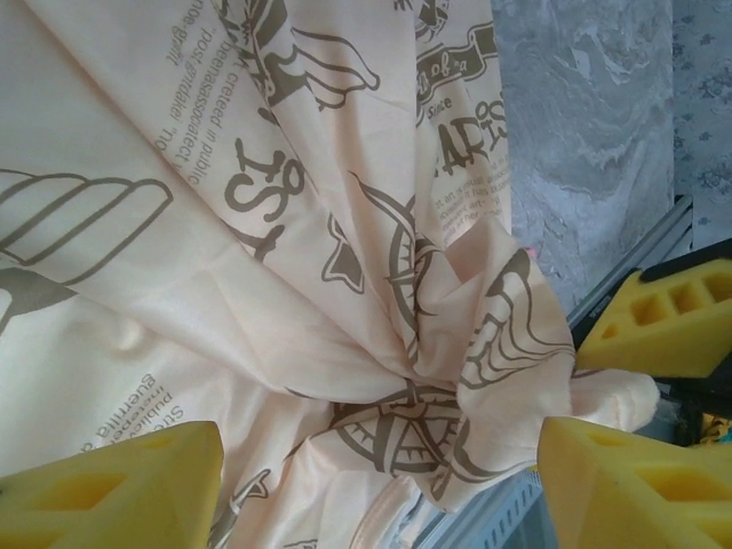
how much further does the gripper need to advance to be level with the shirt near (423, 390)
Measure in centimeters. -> 8.3
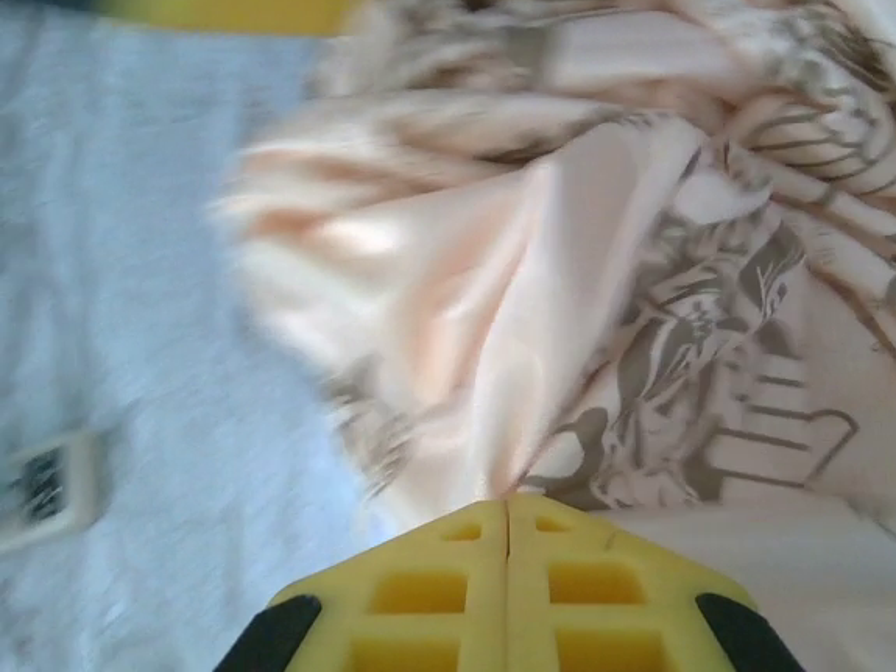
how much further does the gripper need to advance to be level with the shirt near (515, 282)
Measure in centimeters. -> 2.8
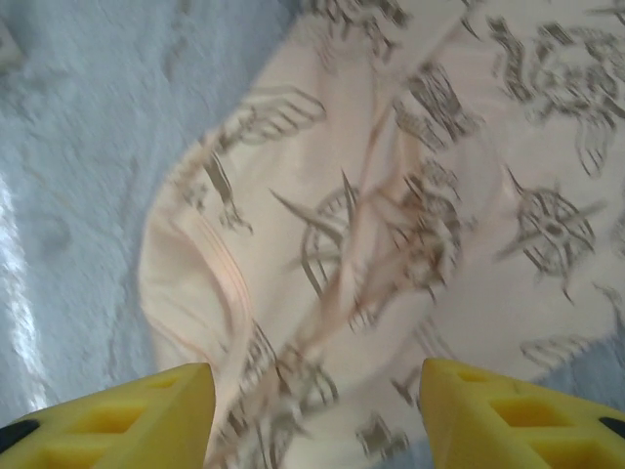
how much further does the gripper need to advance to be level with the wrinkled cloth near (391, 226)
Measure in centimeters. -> 17.2
